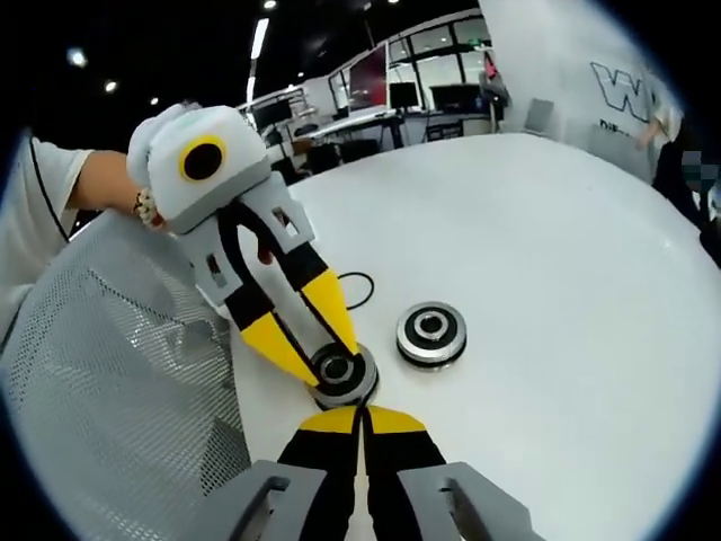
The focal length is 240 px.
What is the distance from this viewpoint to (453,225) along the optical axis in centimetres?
22.3

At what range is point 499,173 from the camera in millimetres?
306

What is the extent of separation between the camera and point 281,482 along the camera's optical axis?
0.048m

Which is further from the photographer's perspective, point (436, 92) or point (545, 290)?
point (436, 92)

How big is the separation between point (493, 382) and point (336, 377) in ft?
0.289

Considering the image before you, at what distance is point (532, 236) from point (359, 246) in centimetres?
17.4

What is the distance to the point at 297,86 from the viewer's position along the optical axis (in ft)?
9.661

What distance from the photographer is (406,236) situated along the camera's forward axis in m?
0.229

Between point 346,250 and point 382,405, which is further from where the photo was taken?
point 346,250

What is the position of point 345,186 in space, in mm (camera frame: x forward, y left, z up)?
(387, 32, 174)

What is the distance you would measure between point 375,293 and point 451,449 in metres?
0.122

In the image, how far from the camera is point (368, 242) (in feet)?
0.772

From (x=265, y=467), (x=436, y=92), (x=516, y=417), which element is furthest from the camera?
(x=436, y=92)

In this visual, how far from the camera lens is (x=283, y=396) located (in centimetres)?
13.7

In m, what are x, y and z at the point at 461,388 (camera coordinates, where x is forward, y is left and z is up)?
(0.114, -0.053, -0.055)

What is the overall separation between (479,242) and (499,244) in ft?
0.064

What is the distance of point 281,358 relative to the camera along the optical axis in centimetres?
12.6
